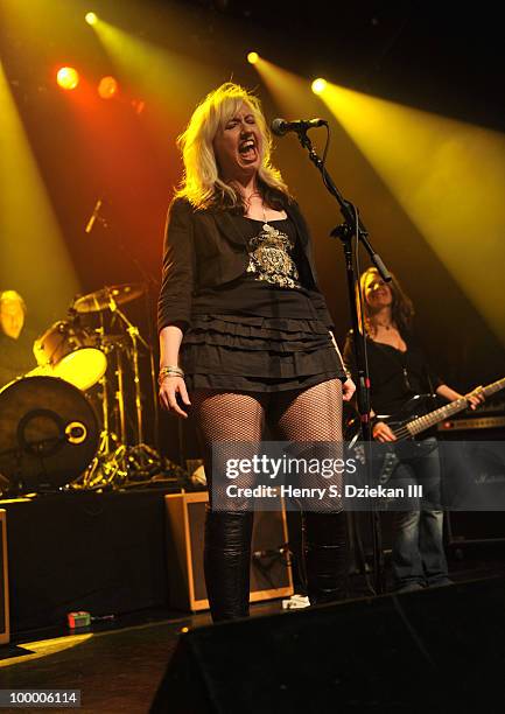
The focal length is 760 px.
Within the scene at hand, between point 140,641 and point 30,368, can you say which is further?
point 30,368

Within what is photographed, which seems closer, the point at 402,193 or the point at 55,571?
the point at 55,571

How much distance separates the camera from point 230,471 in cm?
191

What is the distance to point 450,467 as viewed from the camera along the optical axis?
5.23 m

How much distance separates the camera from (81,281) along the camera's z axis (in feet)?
22.8

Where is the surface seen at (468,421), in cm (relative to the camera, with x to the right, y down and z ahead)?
(147, 44, 518)

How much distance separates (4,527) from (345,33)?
429cm

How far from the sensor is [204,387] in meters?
1.92

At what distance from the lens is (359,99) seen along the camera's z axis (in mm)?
6148

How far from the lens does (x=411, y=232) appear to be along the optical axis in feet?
20.4

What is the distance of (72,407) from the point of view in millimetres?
4359

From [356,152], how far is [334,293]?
119 centimetres

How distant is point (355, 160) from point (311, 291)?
4461 mm

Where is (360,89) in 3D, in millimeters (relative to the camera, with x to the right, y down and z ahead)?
(867, -2139, 6082)

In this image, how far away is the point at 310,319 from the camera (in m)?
2.06

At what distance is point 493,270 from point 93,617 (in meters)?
3.85

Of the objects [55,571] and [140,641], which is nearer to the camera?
[140,641]

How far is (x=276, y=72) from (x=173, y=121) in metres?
0.97

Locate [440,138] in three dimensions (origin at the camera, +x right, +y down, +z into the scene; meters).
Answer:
(1.44, -1.68, 5.86)

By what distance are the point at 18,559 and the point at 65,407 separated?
0.93m

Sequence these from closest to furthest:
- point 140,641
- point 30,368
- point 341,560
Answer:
point 341,560
point 140,641
point 30,368

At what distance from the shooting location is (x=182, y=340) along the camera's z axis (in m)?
2.00

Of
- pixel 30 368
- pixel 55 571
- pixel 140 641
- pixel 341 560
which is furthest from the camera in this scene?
pixel 30 368
